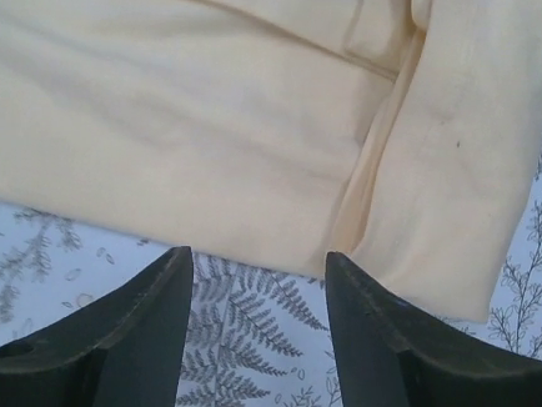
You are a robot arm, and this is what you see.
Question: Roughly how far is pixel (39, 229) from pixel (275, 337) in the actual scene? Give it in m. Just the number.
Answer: 0.128

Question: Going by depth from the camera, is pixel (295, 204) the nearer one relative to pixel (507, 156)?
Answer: No.

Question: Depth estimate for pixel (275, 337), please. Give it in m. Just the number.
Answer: 0.245

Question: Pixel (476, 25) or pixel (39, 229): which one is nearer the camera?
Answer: pixel (476, 25)

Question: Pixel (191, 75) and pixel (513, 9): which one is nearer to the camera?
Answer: pixel (513, 9)

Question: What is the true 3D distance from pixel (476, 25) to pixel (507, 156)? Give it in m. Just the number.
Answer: 0.055

